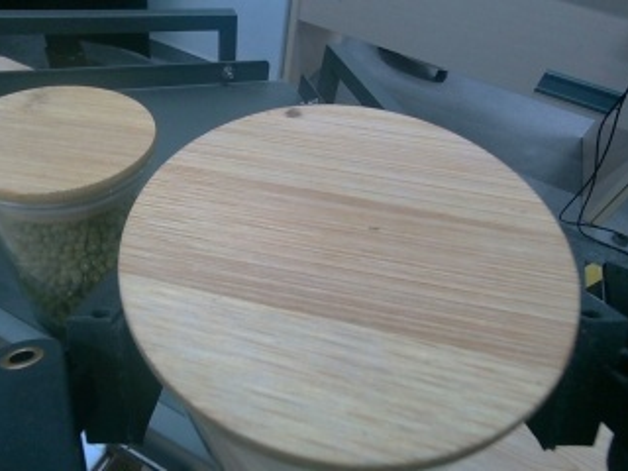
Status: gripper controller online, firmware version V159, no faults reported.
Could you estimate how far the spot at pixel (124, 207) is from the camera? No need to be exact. 14 centimetres
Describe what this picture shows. A close view from above of a jar's light wooden lid between dark gripper fingers, with another wooden-lidded jar holding small green pieces to the left and dark metal frames behind.
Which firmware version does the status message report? The reported firmware version is V159.
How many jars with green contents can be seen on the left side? One jar
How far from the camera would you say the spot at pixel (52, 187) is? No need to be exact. 12 centimetres
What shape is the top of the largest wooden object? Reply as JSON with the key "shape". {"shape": "round"}
